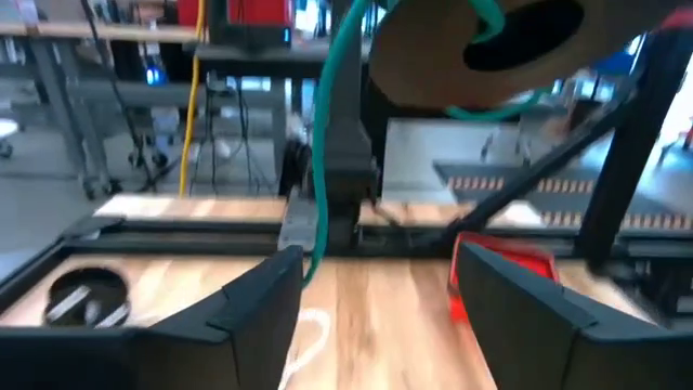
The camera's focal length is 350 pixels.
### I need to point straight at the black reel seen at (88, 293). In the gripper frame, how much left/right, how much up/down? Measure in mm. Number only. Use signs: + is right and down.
(-258, 141)

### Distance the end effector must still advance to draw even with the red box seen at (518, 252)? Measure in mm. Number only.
287

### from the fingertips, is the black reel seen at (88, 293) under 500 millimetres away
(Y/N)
Y

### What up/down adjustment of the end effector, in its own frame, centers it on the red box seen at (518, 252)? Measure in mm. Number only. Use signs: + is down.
155

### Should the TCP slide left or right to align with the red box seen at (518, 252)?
right

